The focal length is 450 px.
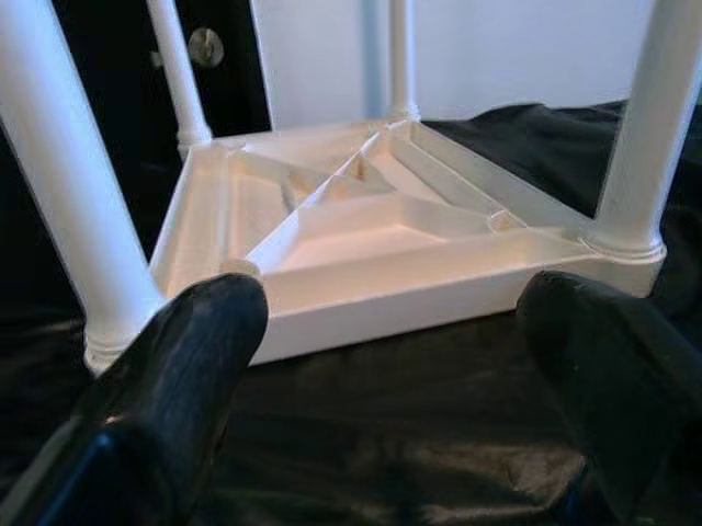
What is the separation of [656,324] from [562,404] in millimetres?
26

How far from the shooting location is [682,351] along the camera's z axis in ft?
0.207

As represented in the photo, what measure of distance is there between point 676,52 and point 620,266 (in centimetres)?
13.3

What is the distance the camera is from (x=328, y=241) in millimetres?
416

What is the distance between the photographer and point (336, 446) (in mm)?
221

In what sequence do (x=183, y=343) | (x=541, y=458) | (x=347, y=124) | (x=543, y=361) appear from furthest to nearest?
(x=347, y=124), (x=541, y=458), (x=543, y=361), (x=183, y=343)

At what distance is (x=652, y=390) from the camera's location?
62 millimetres

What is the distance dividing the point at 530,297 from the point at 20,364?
12.94 inches

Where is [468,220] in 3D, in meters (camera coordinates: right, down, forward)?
(0.098, -0.037, 0.387)

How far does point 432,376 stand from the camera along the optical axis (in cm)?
26.0

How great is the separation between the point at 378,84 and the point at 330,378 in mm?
683

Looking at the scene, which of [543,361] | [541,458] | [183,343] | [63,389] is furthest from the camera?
[63,389]

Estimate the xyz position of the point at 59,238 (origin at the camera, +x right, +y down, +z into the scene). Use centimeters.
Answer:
(-13.4, -1.1, 20.1)

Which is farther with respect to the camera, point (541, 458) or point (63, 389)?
point (63, 389)

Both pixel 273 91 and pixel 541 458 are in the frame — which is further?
pixel 273 91

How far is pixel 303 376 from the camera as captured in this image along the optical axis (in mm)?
267

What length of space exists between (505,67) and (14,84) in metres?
0.860

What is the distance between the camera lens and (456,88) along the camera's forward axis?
0.850 metres

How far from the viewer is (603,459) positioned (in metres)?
0.073

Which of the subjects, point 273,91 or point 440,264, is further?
point 273,91

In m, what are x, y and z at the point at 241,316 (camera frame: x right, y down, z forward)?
(-0.022, 0.010, 0.088)

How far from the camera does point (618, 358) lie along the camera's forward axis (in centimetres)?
6.9
